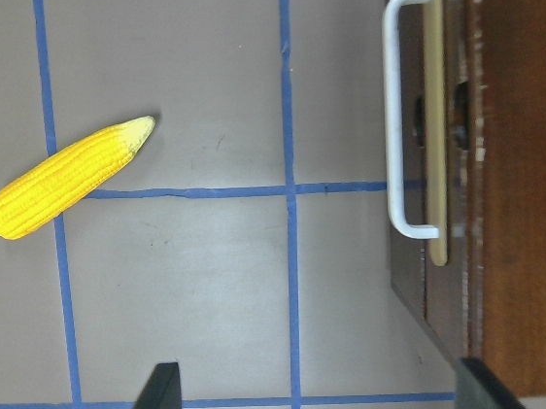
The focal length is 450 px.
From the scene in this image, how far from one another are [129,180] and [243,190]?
119 millimetres

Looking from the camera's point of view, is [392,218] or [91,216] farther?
[91,216]

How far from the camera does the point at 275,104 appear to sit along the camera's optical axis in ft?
1.510

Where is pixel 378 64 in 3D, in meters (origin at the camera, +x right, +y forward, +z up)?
(0.106, 0.454, 0.141)

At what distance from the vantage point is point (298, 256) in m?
0.481

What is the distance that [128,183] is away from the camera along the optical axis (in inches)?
18.61

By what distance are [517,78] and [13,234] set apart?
1.444ft

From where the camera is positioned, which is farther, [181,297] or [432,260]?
[181,297]

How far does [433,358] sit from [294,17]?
393 mm

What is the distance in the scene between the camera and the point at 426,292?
339 mm

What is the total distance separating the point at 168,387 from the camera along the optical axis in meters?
0.131

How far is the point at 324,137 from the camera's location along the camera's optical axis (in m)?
0.464

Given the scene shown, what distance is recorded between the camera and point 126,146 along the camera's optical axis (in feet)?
1.416

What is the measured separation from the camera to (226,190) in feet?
1.551

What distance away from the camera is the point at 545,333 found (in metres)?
0.267

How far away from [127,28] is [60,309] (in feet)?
0.998

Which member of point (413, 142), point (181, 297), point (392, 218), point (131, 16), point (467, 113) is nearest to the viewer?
point (467, 113)

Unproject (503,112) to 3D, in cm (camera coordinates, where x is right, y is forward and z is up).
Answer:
(12.9, 25.0, 5.1)

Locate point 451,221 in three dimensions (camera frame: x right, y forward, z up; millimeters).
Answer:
(113, 284, -10)

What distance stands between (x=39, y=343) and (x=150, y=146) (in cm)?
25.1

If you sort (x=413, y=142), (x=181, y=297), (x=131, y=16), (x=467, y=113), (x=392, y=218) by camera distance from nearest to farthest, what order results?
(x=467, y=113)
(x=392, y=218)
(x=413, y=142)
(x=131, y=16)
(x=181, y=297)

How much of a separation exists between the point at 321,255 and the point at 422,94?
217 millimetres

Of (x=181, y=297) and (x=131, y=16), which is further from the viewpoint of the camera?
(x=181, y=297)
